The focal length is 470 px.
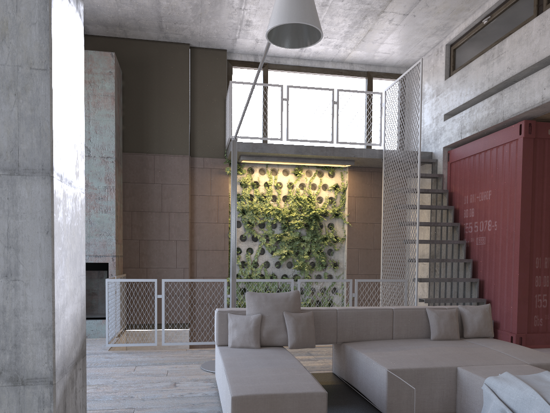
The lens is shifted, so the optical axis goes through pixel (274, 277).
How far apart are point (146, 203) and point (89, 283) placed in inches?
69.3

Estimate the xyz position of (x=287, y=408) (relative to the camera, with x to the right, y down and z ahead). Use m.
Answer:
(0.08, 0.88, 3.15)

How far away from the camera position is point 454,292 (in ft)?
25.6

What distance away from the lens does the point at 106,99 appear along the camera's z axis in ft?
24.4

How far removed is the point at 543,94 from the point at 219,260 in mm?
5608

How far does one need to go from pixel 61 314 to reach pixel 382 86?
29.7ft

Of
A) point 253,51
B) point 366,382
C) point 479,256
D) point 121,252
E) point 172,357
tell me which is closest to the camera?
point 366,382

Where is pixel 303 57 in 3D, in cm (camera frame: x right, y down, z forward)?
(54, -418, 895)

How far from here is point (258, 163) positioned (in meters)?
8.86

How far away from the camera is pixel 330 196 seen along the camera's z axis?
924cm

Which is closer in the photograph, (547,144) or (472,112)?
(547,144)

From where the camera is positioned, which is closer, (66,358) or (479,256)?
(66,358)

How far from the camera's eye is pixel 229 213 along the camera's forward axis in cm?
891

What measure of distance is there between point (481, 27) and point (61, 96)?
7.46 metres

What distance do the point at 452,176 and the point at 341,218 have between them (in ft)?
7.18

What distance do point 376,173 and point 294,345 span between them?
5709 mm

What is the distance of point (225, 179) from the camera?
8.74 metres

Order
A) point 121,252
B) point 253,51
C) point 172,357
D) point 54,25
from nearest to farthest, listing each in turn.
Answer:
point 54,25
point 172,357
point 121,252
point 253,51

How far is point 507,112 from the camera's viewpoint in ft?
21.3

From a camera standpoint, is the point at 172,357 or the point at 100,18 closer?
the point at 172,357

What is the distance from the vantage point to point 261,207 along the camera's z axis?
8.99 m

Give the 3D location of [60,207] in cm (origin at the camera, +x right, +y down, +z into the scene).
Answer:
(-79, -26, 173)

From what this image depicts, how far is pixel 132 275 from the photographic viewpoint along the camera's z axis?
27.6ft
